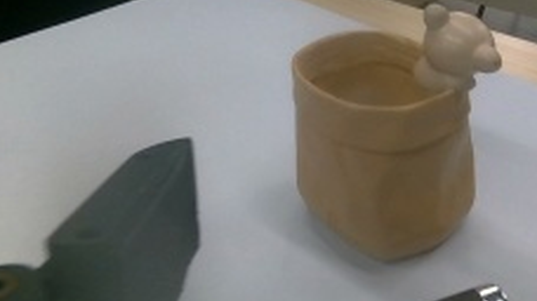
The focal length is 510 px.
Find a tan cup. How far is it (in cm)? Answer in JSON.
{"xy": [382, 137], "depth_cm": 19.2}
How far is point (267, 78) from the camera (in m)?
0.37
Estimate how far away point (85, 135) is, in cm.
32.2
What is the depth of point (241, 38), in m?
0.43
